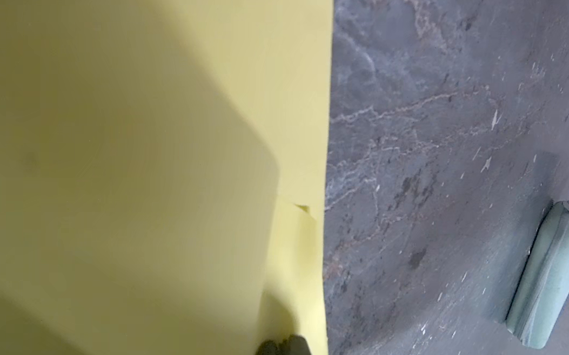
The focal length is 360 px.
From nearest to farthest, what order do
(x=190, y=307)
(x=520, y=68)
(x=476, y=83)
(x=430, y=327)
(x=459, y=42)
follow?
(x=190, y=307) → (x=459, y=42) → (x=476, y=83) → (x=520, y=68) → (x=430, y=327)

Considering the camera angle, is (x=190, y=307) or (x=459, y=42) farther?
(x=459, y=42)

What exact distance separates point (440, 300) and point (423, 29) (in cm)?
15.9

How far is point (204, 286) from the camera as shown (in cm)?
7.2

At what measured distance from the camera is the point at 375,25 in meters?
0.081

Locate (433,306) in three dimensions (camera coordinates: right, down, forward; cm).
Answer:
(8.0, 6.4, 20.0)

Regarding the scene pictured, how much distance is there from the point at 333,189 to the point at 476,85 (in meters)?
0.081

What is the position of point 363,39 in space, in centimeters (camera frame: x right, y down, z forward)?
(1.8, -2.9, 8.0)

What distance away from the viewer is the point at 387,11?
8.2 centimetres

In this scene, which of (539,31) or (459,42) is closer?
(459,42)

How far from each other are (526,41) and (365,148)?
11.6 centimetres

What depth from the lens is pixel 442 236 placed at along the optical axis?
170 millimetres

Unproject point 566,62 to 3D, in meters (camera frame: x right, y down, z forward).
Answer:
(0.178, -0.068, 0.227)

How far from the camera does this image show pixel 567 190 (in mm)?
464

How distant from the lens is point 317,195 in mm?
88

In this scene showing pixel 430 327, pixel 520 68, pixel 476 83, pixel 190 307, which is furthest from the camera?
pixel 430 327

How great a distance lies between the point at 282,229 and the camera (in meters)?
0.083

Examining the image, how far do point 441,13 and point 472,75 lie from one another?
1.53 inches

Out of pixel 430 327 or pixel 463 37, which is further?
pixel 430 327

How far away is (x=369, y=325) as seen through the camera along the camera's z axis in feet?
0.471

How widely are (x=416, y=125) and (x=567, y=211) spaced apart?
0.392 m

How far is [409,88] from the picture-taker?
0.101 metres
